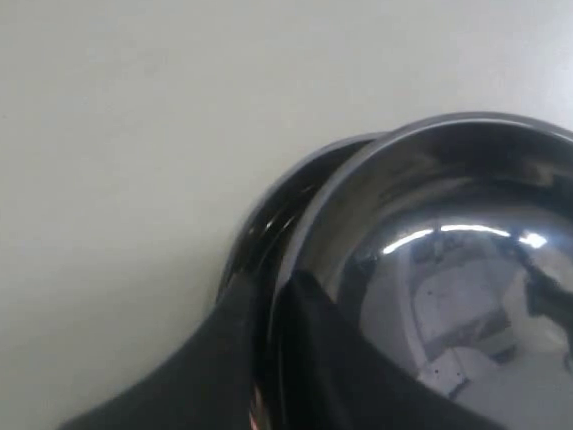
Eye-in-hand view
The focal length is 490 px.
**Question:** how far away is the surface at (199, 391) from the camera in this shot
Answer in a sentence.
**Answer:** I'd estimate 2.6 in.

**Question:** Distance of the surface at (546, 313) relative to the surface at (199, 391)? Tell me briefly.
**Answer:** Just about 5.6 in.

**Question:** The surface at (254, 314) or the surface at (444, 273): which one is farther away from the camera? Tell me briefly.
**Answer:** Probably the surface at (444, 273).

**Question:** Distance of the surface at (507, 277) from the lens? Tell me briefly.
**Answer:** About 6.7 in from the camera.

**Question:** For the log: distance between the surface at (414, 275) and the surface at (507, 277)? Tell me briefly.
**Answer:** Looks like 1.3 in.

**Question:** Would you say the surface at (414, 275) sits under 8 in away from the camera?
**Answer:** Yep

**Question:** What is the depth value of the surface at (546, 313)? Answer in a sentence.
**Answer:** That's 6.7 in.

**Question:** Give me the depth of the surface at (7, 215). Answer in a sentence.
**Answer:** I'd estimate 7.4 in.

